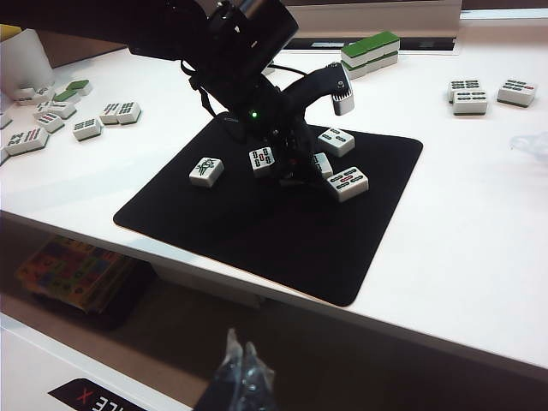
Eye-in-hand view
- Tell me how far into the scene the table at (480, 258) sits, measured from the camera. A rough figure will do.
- About 410 millimetres
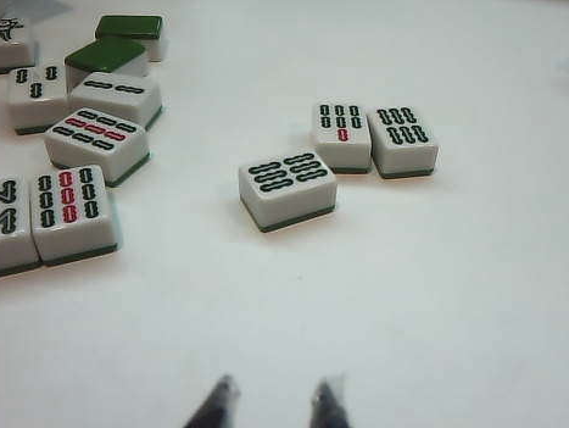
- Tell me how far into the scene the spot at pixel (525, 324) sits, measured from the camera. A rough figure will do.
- About 243 millimetres
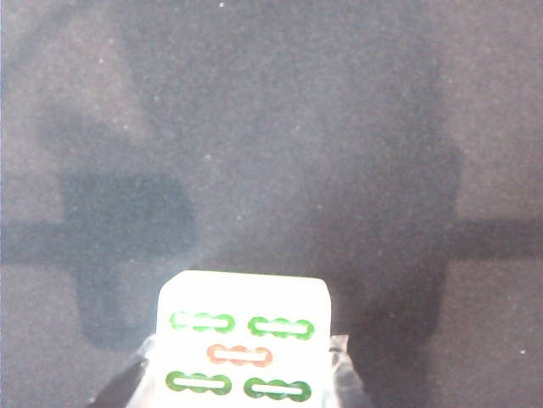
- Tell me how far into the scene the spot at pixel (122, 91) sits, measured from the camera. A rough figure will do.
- About 102 millimetres
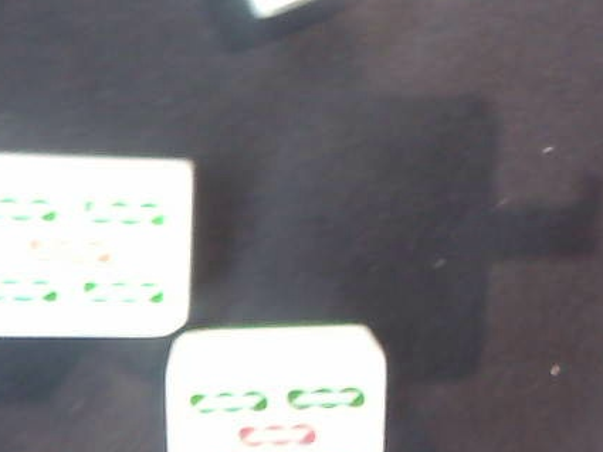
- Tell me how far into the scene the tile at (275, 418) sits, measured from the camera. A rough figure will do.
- About 132 millimetres
